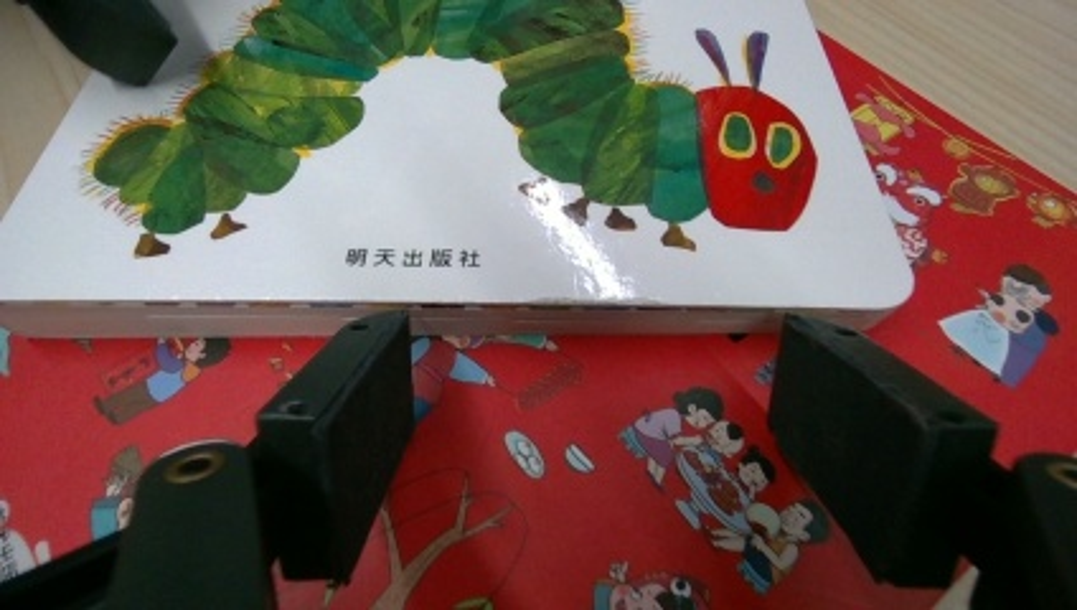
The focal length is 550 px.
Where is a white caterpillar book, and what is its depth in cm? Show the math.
Pixel: (509, 166)
Endpoints: (36, 167), (867, 167)
Apparent size = 867 - 36 = 831 px
True size ≈ 17.3 cm
Depth = focal length * true size / apparent size = 550 * 17.3 / 831 = 11.5 cm
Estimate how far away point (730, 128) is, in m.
0.122
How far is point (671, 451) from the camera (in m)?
0.099
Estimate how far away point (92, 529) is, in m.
0.093
